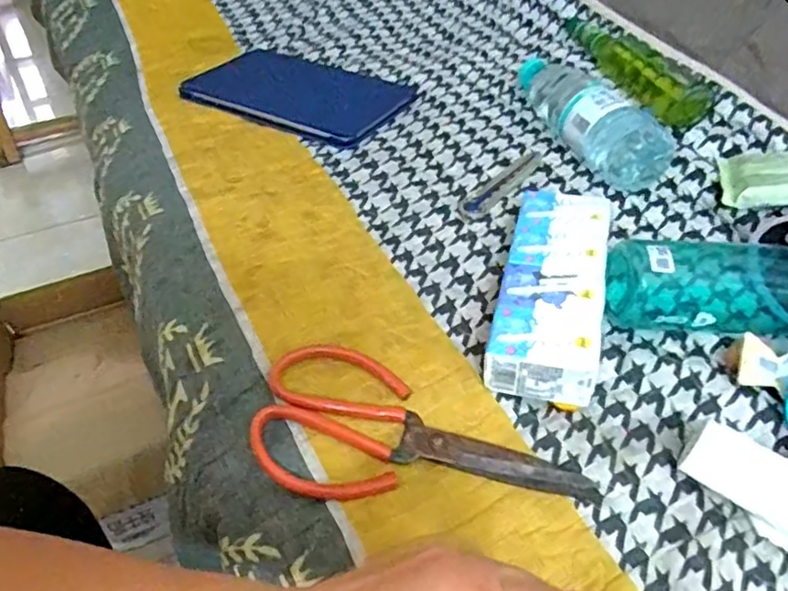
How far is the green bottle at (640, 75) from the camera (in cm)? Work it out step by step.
Edges: (565, 25), (705, 116)
Actual span parallel to the image plane ≈ 19.5 cm
Span in pixels = √((705 − 565)² + (116 − 25)²) = 167 px
Focal length ≈ 620 px
Distance = focal length × actual span ÷ span in pixels = 620 × 19.5 ÷ 167 = 72.4 cm
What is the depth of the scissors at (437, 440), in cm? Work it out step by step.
Edges: (270, 479), (592, 481)
Actual span parallel to the image plane ≈ 21.9 cm
Span in pixels = √((592 − 270)² + (481 − 479)²) = 322 px
Distance = focal length × actual span ÷ span in pixels = 620 × 21.9 ÷ 322 = 42.2 cm
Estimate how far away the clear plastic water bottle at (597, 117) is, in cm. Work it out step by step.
Edges: (524, 61), (662, 176)
Actual span parallel to the image plane ≈ 19.2 cm
Span in pixels = √((662 − 524)² + (176 − 61)²) = 180 px
Distance = focal length × actual span ÷ span in pixels = 620 × 19.2 ÷ 180 = 66.1 cm
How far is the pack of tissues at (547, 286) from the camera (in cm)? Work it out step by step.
Edges: (575, 195), (533, 402)
Actual span parallel to the image plane ≈ 16.7 cm
Span in pixels = √((575 − 533)² + (402 − 195)²) = 211 px
Distance = focal length × actual span ÷ span in pixels = 620 × 16.7 ÷ 211 = 49.1 cm
